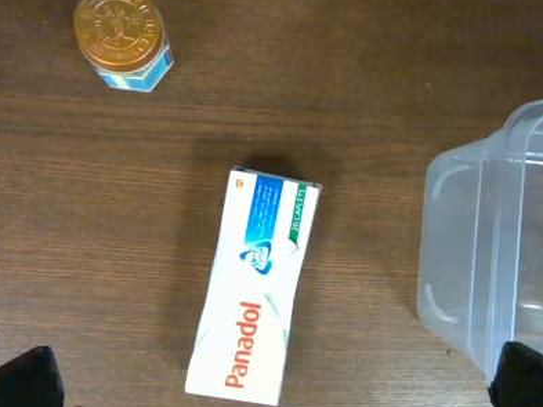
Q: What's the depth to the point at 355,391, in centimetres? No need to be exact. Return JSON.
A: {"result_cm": 27}
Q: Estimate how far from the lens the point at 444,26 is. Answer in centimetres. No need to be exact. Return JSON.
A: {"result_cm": 28}
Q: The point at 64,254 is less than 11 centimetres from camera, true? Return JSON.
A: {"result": false}
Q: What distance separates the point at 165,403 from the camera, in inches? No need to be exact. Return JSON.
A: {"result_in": 10}
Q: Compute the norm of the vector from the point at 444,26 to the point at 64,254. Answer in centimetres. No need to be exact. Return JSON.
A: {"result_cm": 27}
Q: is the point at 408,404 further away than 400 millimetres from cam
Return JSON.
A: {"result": false}
